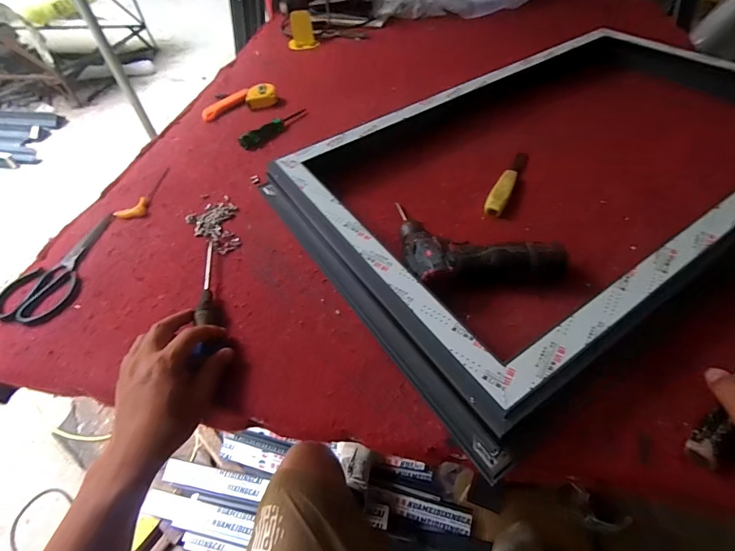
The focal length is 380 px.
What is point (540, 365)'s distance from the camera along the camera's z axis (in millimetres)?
375

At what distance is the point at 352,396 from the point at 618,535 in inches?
38.94

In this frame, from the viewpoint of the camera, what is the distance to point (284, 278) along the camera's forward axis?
0.555m

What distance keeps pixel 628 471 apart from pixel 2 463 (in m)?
1.720

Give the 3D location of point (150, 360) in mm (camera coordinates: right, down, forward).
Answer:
(-233, 92, 404)

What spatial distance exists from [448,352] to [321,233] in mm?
257

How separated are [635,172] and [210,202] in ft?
2.487

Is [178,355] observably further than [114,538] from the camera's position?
Yes

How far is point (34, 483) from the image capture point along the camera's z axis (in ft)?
3.904

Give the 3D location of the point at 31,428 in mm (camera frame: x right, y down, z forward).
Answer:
(-1131, 517, 1266)

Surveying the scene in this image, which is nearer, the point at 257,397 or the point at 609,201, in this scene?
the point at 257,397

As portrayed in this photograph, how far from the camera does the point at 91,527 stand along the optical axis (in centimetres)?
32.8

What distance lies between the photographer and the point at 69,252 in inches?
23.96

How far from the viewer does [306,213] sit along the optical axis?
0.572 m

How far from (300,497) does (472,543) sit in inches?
28.60

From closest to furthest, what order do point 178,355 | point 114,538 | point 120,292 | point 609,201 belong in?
point 114,538 → point 178,355 → point 120,292 → point 609,201

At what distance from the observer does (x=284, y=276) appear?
1.828ft

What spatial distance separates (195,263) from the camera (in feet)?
1.939

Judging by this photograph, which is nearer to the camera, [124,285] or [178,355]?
[178,355]

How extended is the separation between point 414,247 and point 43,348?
1.680 ft

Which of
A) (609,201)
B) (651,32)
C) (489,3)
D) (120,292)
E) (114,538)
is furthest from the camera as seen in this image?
(489,3)

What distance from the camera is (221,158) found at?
759 millimetres

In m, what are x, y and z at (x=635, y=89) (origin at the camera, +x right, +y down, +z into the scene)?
(0.570, -0.396, 0.800)
